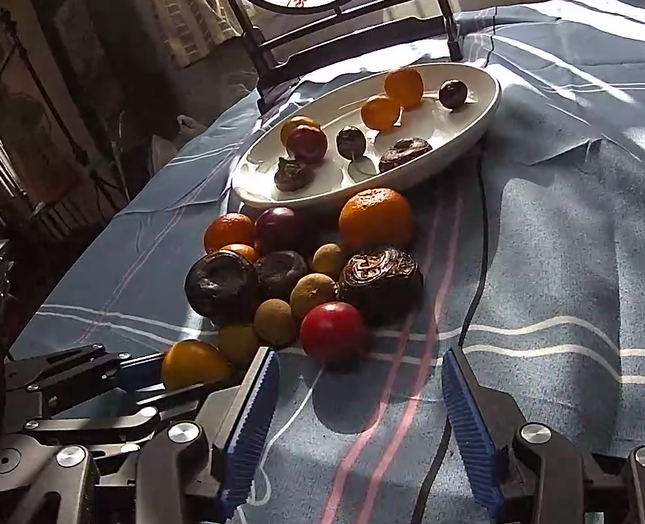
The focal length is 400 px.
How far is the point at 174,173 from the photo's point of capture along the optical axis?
1.884 ft

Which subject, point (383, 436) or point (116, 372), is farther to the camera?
point (116, 372)

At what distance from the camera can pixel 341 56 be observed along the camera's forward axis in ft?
2.01

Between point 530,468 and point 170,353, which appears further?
point 170,353

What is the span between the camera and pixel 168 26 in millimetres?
1161

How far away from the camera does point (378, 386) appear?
0.572ft

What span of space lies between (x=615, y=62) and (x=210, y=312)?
463mm

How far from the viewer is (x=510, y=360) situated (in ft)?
0.45

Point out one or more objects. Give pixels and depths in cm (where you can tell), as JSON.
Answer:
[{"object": "white oval plate", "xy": [480, 112]}, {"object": "orange-yellow tomato", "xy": [194, 365], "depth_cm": 19.2}, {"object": "black cable", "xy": [486, 261]}, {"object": "red tomato", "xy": [333, 331], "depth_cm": 18.2}]

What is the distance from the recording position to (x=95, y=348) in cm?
22.4

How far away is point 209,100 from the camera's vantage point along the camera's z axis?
154.6 cm

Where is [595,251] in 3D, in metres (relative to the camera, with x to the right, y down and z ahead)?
(0.134, -0.005, 0.165)

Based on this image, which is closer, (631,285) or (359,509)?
(359,509)

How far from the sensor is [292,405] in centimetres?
18.3

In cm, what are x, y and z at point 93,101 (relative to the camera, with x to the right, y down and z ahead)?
(-116.3, -78.6, 165.2)

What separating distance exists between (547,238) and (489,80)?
202mm

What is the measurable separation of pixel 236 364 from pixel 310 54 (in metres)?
0.59

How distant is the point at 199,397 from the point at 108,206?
7.978 feet
